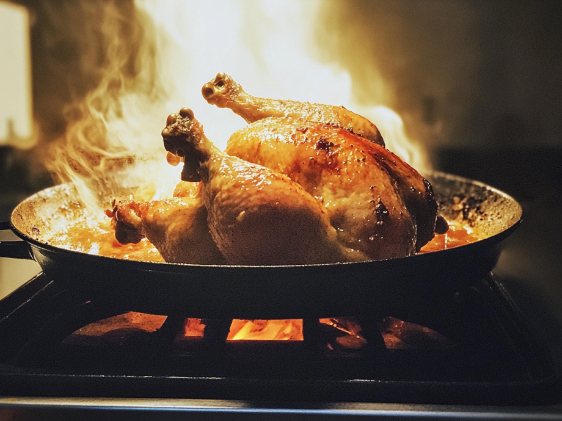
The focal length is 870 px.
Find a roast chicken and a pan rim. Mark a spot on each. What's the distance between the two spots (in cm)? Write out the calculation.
Roast chicken: pixel (284, 191), depth: about 54.0 cm
Pan rim: pixel (273, 269), depth: about 49.7 cm
Gap across the image: about 4.2 cm
Depth gap = 54.0 - 49.7 = 4.3 cm
Straight-line distance = sqrt(gap across the image^2 + depth gap^2) = sqrt(4.2^2 + 4.3^2) = 6.0 cm
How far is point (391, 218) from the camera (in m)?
0.548
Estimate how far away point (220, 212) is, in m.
0.546
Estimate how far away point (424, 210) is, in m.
0.588
